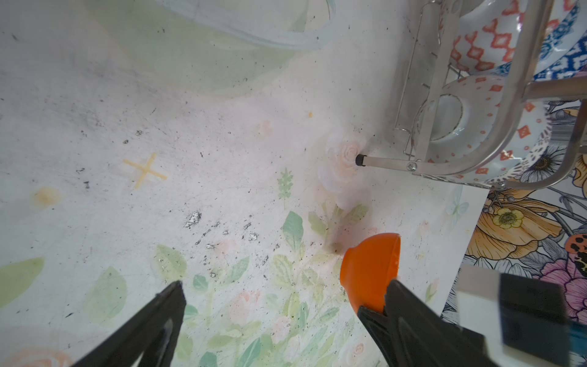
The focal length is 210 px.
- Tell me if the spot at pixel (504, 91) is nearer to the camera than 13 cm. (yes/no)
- No.
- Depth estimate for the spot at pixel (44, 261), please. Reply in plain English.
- The image puts the spot at pixel (44, 261) at a depth of 15.7 cm.
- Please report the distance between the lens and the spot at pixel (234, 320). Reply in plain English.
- From where the picture was taken, the spot at pixel (234, 320) is about 25.0 cm away.
